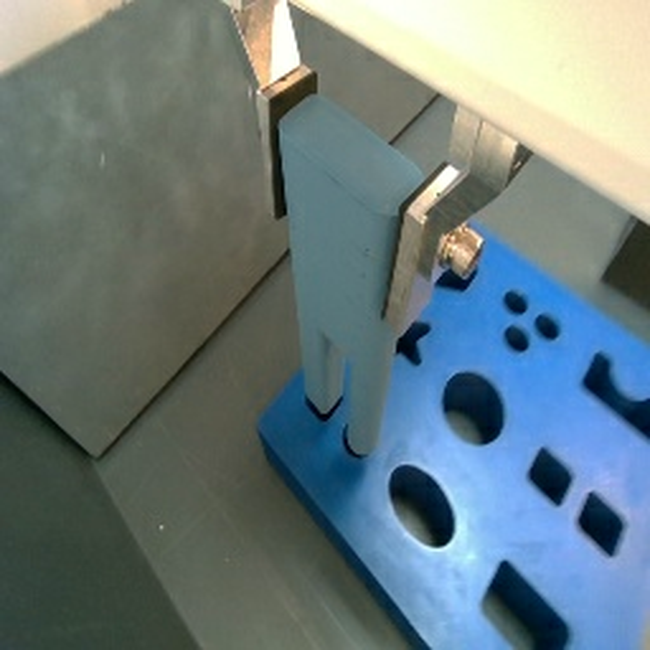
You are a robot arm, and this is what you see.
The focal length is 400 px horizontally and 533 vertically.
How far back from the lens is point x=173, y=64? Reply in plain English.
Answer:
Relative to the camera, point x=173, y=64 sits at a depth of 33.4 centimetres.
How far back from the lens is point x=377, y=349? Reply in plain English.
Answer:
Relative to the camera, point x=377, y=349 sits at a depth of 16.3 centimetres.
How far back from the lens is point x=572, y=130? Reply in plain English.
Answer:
Relative to the camera, point x=572, y=130 sits at a depth of 6.4 centimetres.
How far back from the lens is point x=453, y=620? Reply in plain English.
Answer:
Relative to the camera, point x=453, y=620 sits at a depth of 22.3 centimetres.
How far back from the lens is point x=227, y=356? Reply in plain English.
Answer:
Relative to the camera, point x=227, y=356 sits at a depth of 36.3 centimetres.
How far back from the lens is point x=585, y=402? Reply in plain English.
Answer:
Relative to the camera, point x=585, y=402 sits at a depth of 27.6 centimetres.
